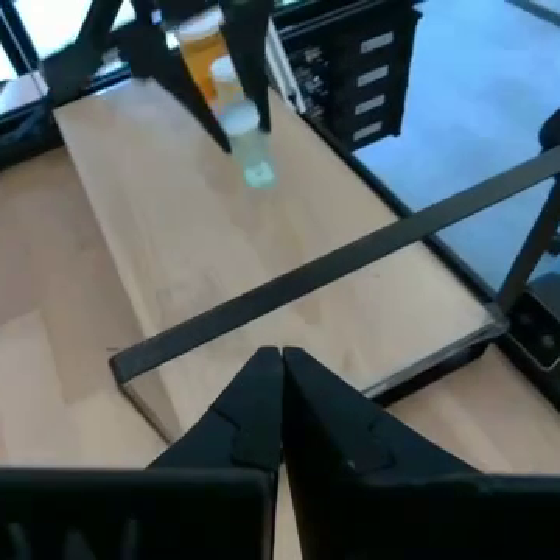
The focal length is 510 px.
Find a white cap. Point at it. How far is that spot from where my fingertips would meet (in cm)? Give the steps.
Where the fingertips would meet: pixel (281, 373), depth ~ 11.0 cm
White cap: pixel (238, 117), depth ~ 31.5 cm
Forward = object depth - fingertip depth = 31.5 - 11.0 = 20.5 cm
Right of the fingertips ~ -0.8 cm
Down from the fingertips ~ -12.4 cm
Total distance = sqrt(forward**2 + right**2 + down**2) = sqrt(20.5**2 + (-0.8)**2 + (-12.4)**2) = 24.0 cm
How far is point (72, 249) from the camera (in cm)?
45.2
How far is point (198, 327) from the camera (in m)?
0.169
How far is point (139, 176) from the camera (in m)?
0.430
